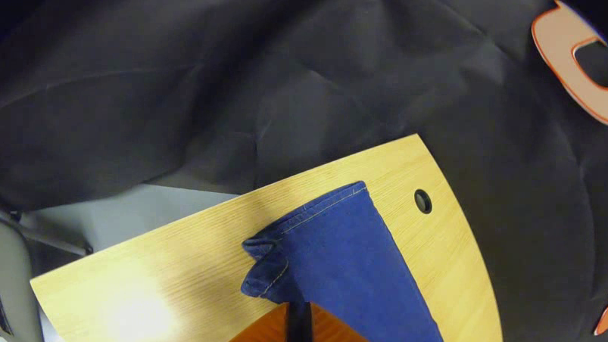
farther one between the surface at (110, 159) and the surface at (369, 172)	the surface at (110, 159)
the surface at (465, 290) z distance from camera	40 cm
the surface at (195, 175)/the surface at (242, 290) closer to camera	the surface at (242, 290)
distance camera to the surface at (219, 222)	27 cm
distance between the surface at (219, 222) and the surface at (110, 150)	54 cm
measured depth of the surface at (110, 150)	53 cm
